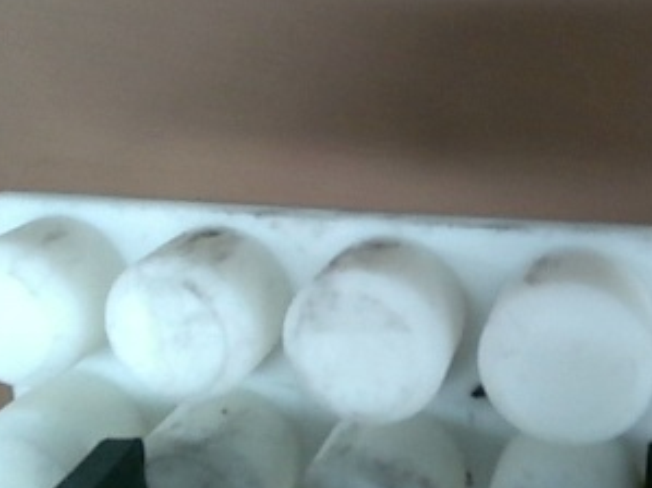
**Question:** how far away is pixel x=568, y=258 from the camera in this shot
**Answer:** 5.2 inches

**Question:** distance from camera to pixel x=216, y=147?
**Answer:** 6.4 inches

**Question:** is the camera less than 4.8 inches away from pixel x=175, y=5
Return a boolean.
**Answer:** false

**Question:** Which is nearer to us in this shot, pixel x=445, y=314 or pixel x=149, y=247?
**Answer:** pixel x=445, y=314

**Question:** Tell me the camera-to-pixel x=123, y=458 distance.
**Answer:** 5.9 inches

